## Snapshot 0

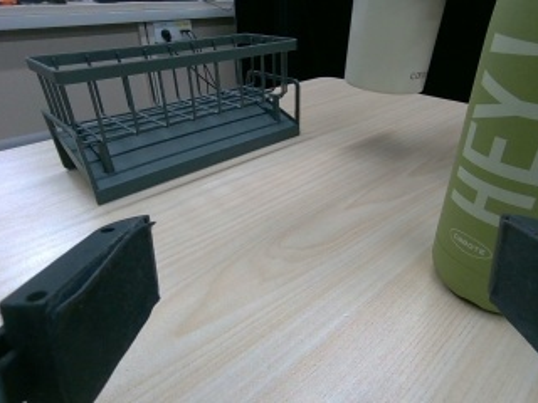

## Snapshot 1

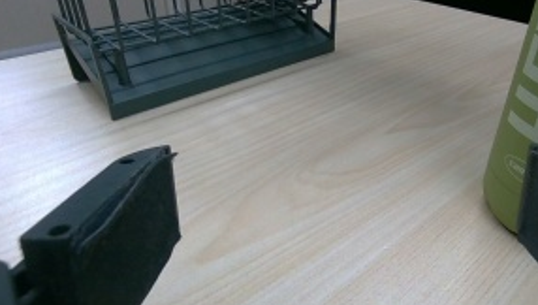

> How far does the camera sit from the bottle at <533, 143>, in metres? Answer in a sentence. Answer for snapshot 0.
The bottle at <533, 143> lies at roughly 0.138 m from the camera.
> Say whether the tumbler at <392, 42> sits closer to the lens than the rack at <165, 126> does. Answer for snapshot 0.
yes
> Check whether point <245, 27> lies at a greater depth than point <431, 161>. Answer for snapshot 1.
yes
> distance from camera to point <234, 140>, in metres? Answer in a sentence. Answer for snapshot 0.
The range from the camera to point <234, 140> is 0.379 m.
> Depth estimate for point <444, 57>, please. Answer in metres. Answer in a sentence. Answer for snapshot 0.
Point <444, 57> appears at a camera distance of 0.855 m.
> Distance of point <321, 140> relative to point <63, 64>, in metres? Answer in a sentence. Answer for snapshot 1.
Taking depth into account, point <63, 64> and point <321, 140> are 0.281 m apart.
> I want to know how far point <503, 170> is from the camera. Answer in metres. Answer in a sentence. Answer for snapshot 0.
In camera coordinates, point <503, 170> has a depth of 0.150 m.
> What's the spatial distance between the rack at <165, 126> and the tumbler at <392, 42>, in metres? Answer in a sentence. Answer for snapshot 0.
The distance from the rack at <165, 126> to the tumbler at <392, 42> is 0.226 m.
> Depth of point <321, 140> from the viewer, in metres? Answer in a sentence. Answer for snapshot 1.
Point <321, 140> lies at roughly 0.274 m from the camera.
